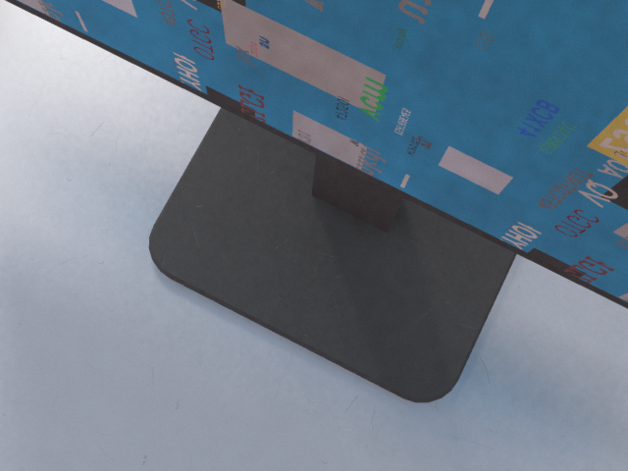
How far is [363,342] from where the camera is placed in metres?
0.56

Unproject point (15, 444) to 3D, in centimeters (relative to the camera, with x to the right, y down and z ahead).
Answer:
(-18.6, 13.0, 54.7)

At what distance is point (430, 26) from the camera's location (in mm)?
287

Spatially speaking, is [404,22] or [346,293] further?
[346,293]

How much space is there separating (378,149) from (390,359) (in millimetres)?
188

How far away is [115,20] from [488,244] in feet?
0.92

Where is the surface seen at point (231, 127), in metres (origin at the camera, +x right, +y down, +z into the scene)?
(-0.055, -0.073, 0.589)

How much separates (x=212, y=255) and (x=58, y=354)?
11.6 cm

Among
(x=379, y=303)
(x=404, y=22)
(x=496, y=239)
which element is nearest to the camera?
(x=404, y=22)

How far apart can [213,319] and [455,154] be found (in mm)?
248

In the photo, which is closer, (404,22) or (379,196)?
(404,22)

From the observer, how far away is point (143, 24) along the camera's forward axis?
0.41 metres

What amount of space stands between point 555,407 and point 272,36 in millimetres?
331

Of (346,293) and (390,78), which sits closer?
(390,78)

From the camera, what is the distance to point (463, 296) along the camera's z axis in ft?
1.86

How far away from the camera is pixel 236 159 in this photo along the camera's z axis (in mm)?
584

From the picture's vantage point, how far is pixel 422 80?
0.33 metres

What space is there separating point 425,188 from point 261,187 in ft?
0.57

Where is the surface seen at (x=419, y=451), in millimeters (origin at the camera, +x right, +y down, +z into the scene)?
(66, 136, 555)

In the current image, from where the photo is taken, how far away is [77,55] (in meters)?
0.61

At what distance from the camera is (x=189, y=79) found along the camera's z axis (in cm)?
45.2

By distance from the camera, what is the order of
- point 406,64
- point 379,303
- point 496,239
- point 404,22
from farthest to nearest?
point 379,303 > point 496,239 > point 406,64 > point 404,22

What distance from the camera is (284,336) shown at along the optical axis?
0.56 m
